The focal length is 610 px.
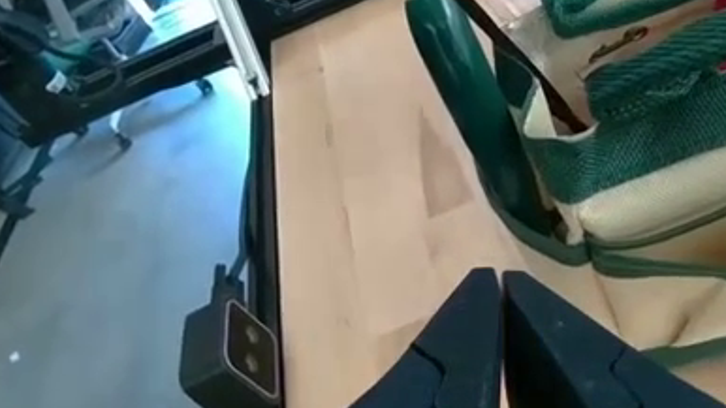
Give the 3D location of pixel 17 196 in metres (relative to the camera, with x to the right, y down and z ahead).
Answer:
(-1.497, -0.037, 2.888)

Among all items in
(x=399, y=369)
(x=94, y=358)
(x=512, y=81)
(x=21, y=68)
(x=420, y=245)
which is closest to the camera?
(x=399, y=369)

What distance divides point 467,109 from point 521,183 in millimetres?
32

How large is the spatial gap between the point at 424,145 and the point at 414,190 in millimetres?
45

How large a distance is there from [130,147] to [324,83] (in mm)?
2423

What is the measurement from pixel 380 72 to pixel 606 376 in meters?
0.489

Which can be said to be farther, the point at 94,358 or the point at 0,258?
the point at 0,258

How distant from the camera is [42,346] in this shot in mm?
2052

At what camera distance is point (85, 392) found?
1.815m

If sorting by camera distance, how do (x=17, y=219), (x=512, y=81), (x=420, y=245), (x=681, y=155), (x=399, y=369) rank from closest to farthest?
(x=399, y=369) < (x=681, y=155) < (x=512, y=81) < (x=420, y=245) < (x=17, y=219)

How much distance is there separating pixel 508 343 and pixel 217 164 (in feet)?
7.767

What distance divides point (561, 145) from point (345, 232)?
253mm

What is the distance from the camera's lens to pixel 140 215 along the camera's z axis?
236.0 cm

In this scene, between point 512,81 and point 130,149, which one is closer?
point 512,81

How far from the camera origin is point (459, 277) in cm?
34.4

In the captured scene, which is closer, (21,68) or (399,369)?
(399,369)

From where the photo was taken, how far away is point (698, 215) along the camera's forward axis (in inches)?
6.74

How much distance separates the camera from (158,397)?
167.1 centimetres

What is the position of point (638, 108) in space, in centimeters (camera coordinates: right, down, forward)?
(7.7, -2.7, 15.9)

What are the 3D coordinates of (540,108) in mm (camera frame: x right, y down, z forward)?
(56, -30, 184)

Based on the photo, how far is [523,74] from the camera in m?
0.195

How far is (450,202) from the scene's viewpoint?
15.31 inches

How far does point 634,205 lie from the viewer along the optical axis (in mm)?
172
